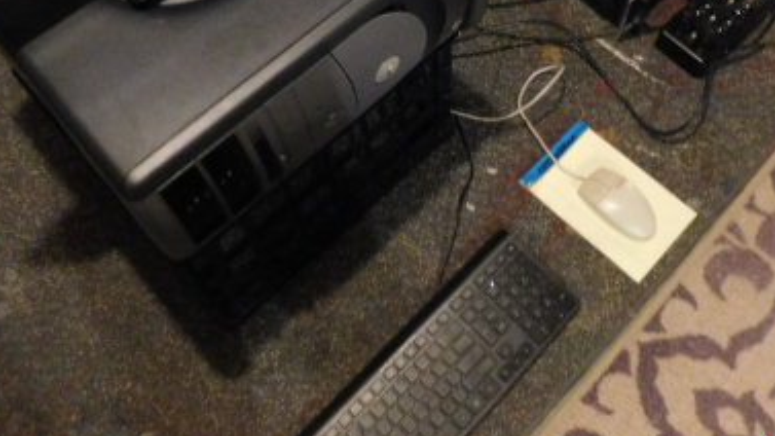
**Width of the computer mouse located at (619,202) please.
1. 54 millimetres 2. 89 millimetres**
1

**The computer tower located at (276,75) or the computer mouse located at (619,202): which one is farther away from the camera?
1. the computer tower 2. the computer mouse**
2

